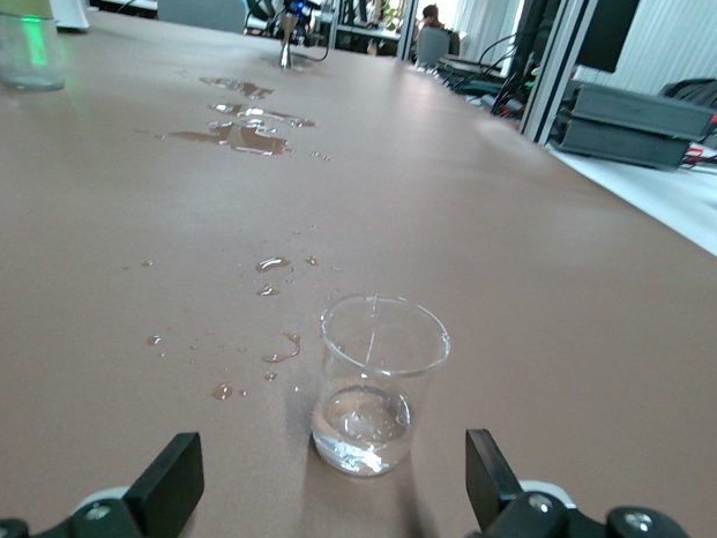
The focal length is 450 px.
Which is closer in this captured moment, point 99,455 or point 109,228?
point 99,455

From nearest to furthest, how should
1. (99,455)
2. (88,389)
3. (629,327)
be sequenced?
(99,455)
(88,389)
(629,327)

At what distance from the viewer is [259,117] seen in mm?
658

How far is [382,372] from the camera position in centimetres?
20.9

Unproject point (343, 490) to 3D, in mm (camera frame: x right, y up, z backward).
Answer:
(-6, -90, -181)

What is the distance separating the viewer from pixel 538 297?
33.7cm

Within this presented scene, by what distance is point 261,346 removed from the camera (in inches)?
9.63

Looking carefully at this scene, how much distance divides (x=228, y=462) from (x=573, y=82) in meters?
0.910

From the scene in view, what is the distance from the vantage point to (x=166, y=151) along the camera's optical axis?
0.478m

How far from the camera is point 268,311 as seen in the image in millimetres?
271

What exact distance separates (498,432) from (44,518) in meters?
0.189

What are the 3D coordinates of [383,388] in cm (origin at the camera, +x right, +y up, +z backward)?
(1.2, -5.8, -21.5)

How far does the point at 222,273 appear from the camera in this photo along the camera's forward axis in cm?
29.9

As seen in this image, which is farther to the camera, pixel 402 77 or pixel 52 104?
pixel 402 77

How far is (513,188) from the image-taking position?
55.6 cm

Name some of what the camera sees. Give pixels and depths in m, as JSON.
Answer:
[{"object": "cup", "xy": [334, 462], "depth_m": 0.188}]

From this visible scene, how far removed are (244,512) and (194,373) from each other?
0.077 m

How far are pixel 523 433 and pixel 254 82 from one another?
0.861 metres
